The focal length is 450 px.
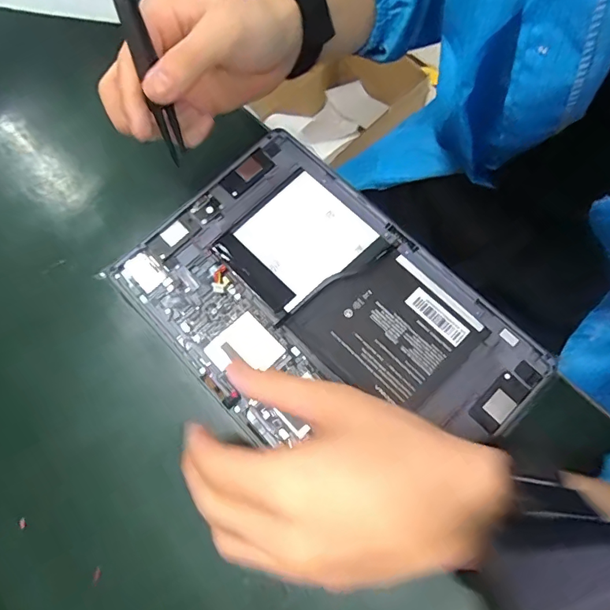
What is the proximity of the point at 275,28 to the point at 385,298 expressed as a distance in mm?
187

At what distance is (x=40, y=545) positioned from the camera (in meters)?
0.295

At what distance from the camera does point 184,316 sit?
0.999ft

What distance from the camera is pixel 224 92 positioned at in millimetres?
306

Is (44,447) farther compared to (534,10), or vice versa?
(44,447)

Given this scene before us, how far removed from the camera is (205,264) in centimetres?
31.5

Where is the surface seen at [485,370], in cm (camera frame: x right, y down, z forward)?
(11.4, 4.1, 28.4)

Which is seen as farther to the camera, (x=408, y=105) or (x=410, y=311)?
(x=408, y=105)

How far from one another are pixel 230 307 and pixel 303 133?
0.835m

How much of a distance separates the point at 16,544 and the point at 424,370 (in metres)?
0.288

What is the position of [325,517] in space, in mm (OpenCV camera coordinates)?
(8, 87, 185)

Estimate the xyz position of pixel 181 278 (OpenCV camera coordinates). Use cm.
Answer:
(-8.6, -1.9, 31.3)

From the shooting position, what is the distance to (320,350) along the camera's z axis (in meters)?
0.292

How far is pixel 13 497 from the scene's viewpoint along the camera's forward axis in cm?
30.4

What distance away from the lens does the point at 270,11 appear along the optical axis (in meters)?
0.286

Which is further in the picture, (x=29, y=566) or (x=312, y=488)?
(x=29, y=566)

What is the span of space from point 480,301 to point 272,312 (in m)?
0.137

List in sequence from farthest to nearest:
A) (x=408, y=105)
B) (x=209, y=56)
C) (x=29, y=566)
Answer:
(x=408, y=105) > (x=29, y=566) > (x=209, y=56)

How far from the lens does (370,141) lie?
855 millimetres

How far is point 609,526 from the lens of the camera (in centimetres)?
15.9

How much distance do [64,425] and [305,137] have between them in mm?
877

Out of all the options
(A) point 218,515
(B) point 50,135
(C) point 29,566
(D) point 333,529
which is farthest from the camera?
(B) point 50,135

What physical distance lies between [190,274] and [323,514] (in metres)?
0.189
